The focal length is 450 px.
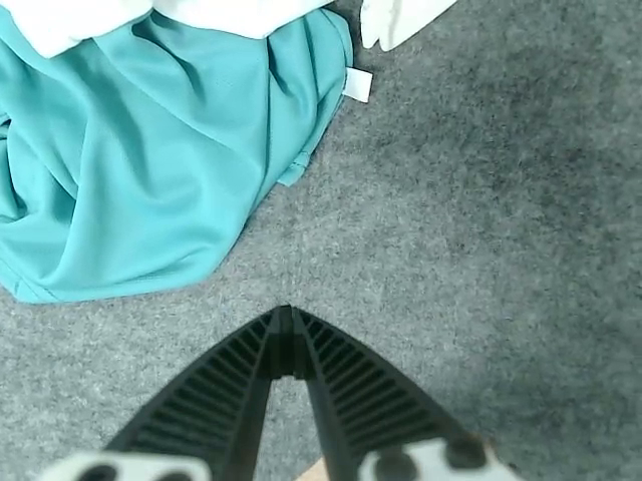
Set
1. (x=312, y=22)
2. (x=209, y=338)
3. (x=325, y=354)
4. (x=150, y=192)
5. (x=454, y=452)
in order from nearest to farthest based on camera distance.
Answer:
(x=454, y=452) < (x=325, y=354) < (x=312, y=22) < (x=150, y=192) < (x=209, y=338)

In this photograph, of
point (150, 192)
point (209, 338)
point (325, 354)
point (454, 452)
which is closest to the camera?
point (454, 452)

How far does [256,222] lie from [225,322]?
0.055 m

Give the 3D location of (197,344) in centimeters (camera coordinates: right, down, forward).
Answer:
(-6.4, 5.3, 23.8)

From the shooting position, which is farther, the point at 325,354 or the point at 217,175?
the point at 217,175

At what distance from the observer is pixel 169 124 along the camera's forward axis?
0.200 m

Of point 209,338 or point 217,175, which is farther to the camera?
point 209,338

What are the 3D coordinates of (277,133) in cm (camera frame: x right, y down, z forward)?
(-1.8, -4.8, 19.7)

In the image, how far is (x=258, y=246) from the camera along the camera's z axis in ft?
0.736

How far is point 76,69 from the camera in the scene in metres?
0.198

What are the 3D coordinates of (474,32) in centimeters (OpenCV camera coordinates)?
(6.7, -9.1, 19.6)

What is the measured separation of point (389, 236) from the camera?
0.720ft

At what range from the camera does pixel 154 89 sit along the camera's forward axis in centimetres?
19.3

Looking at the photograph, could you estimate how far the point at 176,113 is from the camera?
195mm

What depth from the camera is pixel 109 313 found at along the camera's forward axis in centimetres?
23.9

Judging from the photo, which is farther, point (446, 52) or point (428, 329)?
point (428, 329)

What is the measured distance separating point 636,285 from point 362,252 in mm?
133

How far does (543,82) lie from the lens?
20.0 cm

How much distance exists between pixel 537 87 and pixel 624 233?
0.081 metres

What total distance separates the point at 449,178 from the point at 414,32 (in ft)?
0.216

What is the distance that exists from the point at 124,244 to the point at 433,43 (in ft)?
0.555

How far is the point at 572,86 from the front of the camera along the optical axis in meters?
0.200

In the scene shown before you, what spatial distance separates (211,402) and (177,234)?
0.135 meters
